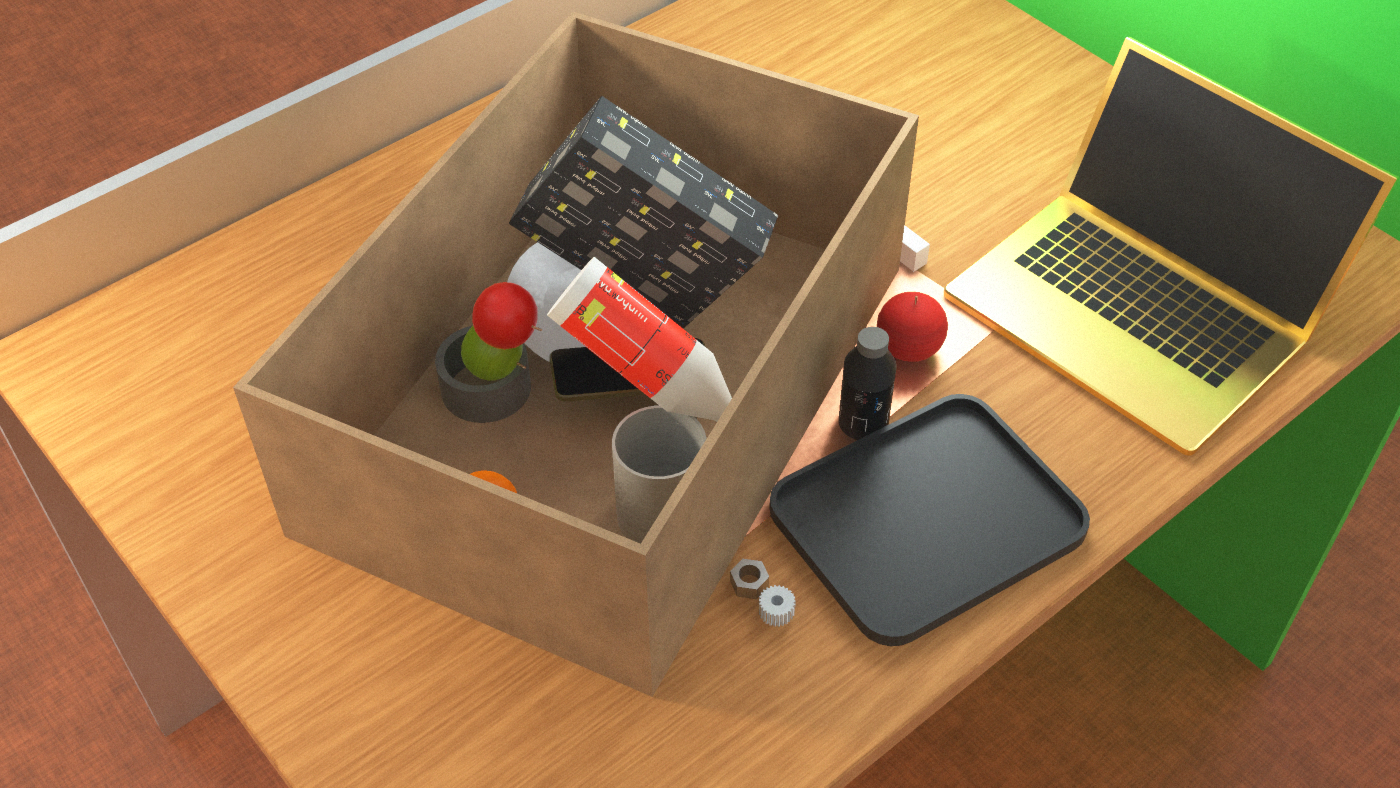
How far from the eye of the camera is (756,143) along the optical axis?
1.714 m

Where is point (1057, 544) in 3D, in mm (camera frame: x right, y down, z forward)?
(343, 144, 1516)

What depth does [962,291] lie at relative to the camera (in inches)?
67.90

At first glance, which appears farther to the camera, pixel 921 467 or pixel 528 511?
pixel 921 467

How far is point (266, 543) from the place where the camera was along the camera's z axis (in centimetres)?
152.4

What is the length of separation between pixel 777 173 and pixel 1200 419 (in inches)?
20.33

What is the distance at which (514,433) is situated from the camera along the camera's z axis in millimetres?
1607

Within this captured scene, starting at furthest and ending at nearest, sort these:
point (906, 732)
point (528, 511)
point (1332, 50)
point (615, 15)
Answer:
point (615, 15)
point (1332, 50)
point (906, 732)
point (528, 511)

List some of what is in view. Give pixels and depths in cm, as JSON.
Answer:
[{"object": "tray", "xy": [927, 518], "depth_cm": 153.6}, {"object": "nut", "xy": [749, 570], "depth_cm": 149.3}]

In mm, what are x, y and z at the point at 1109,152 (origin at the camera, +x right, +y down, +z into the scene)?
(458, -270, 1768)

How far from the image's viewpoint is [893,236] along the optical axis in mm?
1679

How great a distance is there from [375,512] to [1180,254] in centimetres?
92.4

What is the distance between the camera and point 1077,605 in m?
2.461

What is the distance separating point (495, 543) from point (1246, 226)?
34.78 inches

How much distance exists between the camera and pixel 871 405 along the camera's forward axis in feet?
5.123

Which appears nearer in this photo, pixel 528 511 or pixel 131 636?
pixel 528 511

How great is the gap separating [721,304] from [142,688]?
1.071 m

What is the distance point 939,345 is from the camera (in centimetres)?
164.3
